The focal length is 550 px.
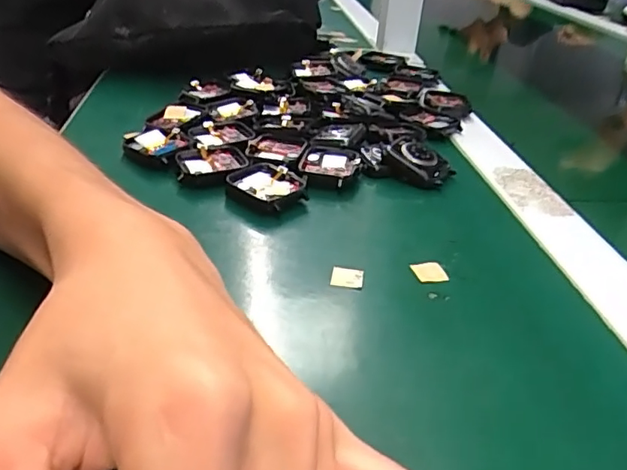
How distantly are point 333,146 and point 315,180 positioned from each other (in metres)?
0.04

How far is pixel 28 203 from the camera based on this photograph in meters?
0.21

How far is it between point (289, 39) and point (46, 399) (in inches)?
17.71

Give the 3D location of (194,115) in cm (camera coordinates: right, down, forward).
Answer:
(-9.0, -9.1, 41.8)

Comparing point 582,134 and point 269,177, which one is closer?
point 269,177

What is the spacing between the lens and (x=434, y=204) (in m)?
0.35

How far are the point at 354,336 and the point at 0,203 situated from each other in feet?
0.53

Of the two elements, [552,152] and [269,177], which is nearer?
[269,177]

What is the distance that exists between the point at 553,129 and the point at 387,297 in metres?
1.40

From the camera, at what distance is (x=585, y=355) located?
22.5cm

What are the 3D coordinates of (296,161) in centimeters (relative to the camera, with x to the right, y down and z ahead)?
(-1.1, -4.7, 35.4)

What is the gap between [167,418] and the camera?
10.6 centimetres

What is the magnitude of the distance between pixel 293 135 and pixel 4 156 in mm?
198

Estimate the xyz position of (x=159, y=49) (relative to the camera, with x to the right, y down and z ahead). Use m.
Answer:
(-0.139, -0.167, 0.496)

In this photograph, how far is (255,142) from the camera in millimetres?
383

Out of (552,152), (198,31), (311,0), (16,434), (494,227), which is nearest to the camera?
(16,434)

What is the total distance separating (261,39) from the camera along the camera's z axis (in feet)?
1.65

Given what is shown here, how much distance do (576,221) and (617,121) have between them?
1.04 m

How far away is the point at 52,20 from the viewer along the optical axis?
94.7 centimetres

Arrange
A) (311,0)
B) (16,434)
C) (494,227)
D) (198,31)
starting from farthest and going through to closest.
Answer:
(311,0)
(198,31)
(494,227)
(16,434)

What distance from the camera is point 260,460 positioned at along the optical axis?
117 mm

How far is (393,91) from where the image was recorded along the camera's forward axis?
49.1cm

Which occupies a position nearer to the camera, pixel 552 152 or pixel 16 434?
pixel 16 434
